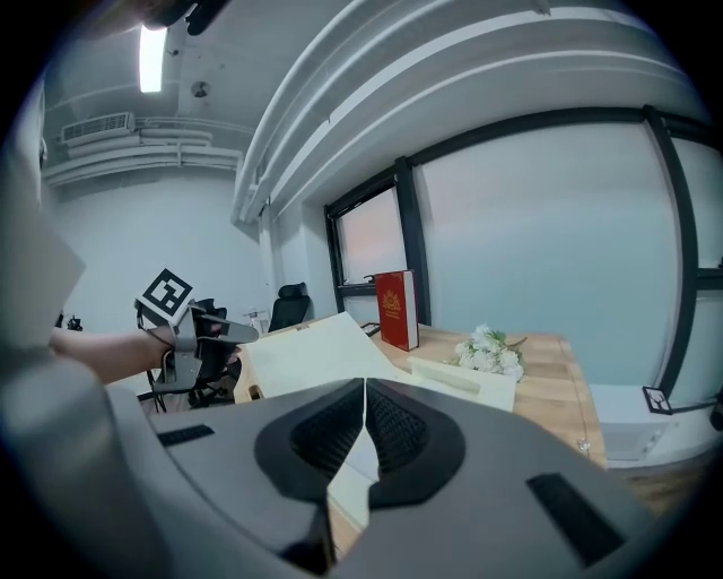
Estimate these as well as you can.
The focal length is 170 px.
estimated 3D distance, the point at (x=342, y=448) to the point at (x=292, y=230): 1910 millimeters
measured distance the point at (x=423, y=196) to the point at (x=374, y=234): 481 millimeters
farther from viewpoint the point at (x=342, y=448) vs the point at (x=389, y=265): the point at (x=389, y=265)
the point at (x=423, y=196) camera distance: 1022 millimeters
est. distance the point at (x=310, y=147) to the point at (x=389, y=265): 1089 millimeters
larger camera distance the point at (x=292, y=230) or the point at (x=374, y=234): the point at (x=292, y=230)
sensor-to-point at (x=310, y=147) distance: 1011 millimeters
